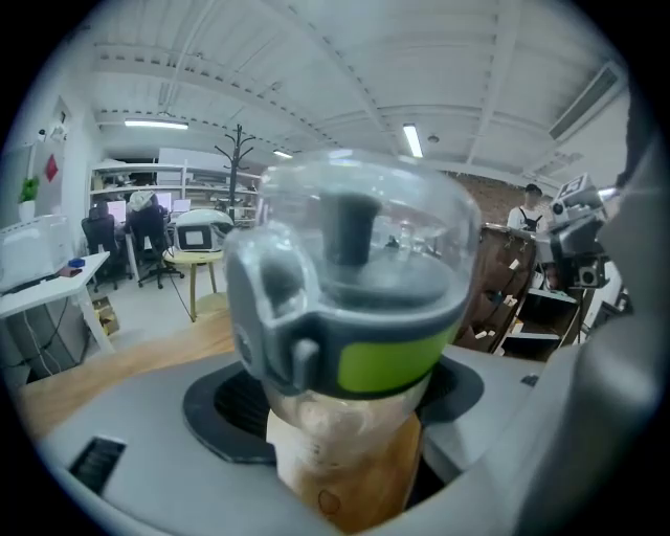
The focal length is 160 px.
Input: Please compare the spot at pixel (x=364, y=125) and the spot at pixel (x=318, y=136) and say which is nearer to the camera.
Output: the spot at pixel (x=364, y=125)
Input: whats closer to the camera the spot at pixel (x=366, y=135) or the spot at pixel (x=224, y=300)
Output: the spot at pixel (x=224, y=300)
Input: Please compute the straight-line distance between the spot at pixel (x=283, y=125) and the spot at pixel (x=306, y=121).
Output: ~52cm
